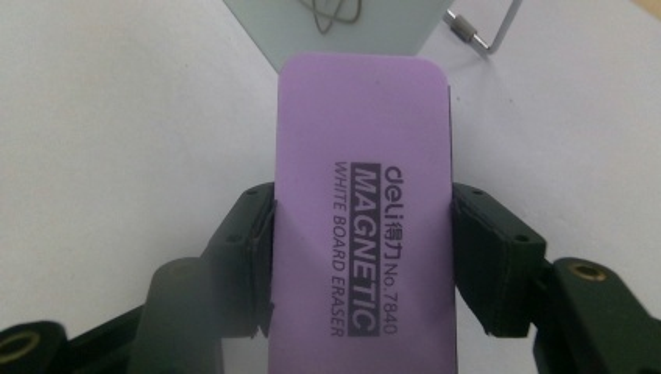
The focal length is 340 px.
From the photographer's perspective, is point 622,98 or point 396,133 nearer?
point 396,133

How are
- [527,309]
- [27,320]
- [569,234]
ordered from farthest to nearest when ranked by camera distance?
[569,234] > [27,320] > [527,309]

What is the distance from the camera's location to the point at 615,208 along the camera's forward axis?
191 mm

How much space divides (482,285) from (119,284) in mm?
148

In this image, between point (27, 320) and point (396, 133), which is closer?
point (396, 133)

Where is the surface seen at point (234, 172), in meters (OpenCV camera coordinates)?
(-0.050, -0.008, 0.177)

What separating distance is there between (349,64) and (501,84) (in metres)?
0.181

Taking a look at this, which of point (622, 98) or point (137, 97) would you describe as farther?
point (622, 98)

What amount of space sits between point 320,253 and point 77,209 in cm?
14.3

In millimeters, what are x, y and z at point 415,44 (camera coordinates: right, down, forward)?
(34, -57, 136)

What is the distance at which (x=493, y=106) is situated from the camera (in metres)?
0.215

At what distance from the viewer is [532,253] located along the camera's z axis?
0.210 ft

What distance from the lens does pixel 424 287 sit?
0.257 feet

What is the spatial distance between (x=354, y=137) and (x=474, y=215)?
0.106 feet

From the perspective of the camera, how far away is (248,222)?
7.2cm

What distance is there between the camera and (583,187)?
194 mm

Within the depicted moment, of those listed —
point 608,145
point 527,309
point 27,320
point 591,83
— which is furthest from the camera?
point 591,83

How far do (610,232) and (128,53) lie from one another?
29.5 centimetres

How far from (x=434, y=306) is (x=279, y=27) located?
0.579ft

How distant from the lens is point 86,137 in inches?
6.96

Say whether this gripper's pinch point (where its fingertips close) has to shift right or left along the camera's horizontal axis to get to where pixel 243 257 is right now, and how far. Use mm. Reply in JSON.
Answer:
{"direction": "left", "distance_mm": 25}

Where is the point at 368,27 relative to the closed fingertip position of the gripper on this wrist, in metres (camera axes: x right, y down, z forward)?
(0.008, -0.078, 0.038)

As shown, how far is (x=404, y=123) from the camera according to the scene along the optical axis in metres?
0.083

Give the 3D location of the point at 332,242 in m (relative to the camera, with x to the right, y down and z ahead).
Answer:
(0.001, 0.013, 0.079)

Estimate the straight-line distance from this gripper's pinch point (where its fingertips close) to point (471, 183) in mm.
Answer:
104

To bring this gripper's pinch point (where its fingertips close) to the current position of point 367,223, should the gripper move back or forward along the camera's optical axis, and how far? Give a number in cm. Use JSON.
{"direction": "back", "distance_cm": 3.3}

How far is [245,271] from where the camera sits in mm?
66
